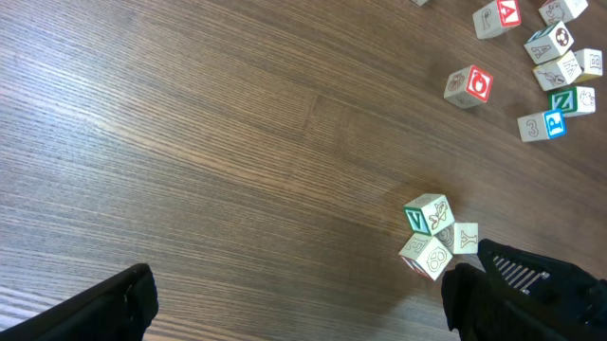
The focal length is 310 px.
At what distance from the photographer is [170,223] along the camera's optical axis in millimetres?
244

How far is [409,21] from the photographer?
321 millimetres

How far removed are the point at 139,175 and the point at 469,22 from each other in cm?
37.7

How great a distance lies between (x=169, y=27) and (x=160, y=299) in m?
0.218

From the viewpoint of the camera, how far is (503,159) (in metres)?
0.353

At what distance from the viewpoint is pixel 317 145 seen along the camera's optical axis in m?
0.284

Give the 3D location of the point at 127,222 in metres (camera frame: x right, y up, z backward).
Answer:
(-0.135, -0.039, -0.235)

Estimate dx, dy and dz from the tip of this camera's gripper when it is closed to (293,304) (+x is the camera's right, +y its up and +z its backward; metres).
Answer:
(-0.008, -0.084, -0.176)

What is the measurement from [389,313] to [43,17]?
381 millimetres

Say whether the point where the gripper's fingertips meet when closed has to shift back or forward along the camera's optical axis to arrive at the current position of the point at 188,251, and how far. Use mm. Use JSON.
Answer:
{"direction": "forward", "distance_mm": 152}

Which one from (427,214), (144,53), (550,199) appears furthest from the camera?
(550,199)

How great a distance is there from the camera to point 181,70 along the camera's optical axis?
0.823 ft

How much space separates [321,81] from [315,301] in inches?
7.95

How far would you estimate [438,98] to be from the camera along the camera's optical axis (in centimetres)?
32.9

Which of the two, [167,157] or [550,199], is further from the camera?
[550,199]

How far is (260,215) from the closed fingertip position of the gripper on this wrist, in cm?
17.5

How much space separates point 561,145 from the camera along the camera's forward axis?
0.384 metres

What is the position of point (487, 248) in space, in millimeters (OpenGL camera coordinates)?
(178, -75, -296)

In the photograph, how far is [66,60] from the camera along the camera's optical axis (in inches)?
8.91

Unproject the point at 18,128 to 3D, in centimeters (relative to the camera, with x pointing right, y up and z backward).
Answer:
(-20.2, 3.1, -21.6)

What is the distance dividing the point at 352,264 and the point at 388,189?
0.265ft

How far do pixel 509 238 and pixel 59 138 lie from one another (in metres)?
0.448

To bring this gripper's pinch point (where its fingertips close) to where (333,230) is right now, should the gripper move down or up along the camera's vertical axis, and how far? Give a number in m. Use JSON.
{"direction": "down", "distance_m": 0.021}

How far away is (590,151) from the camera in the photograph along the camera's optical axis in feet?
1.316

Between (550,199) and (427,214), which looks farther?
(550,199)

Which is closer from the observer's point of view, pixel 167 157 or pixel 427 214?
pixel 167 157

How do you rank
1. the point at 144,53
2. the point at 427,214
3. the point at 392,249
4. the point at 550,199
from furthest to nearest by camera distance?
the point at 550,199 > the point at 392,249 > the point at 427,214 > the point at 144,53
